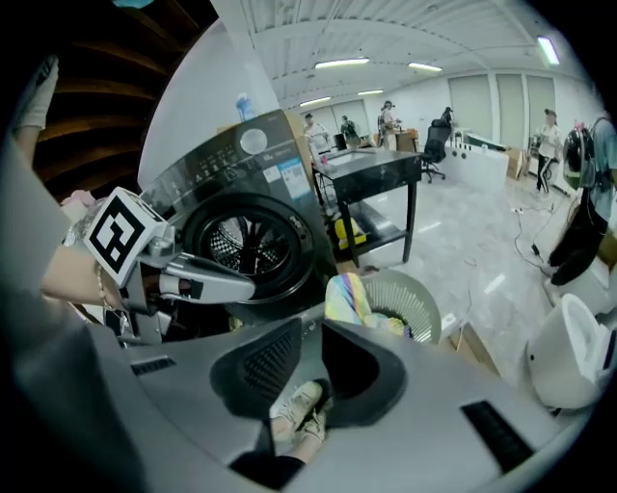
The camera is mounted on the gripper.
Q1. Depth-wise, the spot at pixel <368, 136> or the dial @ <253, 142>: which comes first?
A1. Looking at the spot at pixel <368, 136> and the dial @ <253, 142>, the camera sits closer to the dial @ <253, 142>.

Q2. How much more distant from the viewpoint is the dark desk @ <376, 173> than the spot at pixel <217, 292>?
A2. Compared with the spot at pixel <217, 292>, the dark desk @ <376, 173> is farther from the lens by 47.0 centimetres.

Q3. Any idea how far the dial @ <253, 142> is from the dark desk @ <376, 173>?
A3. As the crow flies, the dial @ <253, 142> to the dark desk @ <376, 173> is 54.7 centimetres.

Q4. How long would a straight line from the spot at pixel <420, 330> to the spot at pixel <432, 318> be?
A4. Measured point to point, the spot at pixel <420, 330> and the spot at pixel <432, 318> are 10.5 centimetres apart.

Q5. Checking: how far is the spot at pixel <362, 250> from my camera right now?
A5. From the lens, the spot at pixel <362, 250> is about 92.9 centimetres away.

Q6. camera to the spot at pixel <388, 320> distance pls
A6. The camera is separated from the spot at pixel <388, 320> by 56.8 centimetres.

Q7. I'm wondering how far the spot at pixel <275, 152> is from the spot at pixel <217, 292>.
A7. A string stretched from the spot at pixel <217, 292> to the spot at pixel <275, 152> would measure 35.6 centimetres.

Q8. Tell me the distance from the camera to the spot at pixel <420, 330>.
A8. The spot at pixel <420, 330> sits 40.3 centimetres from the camera.

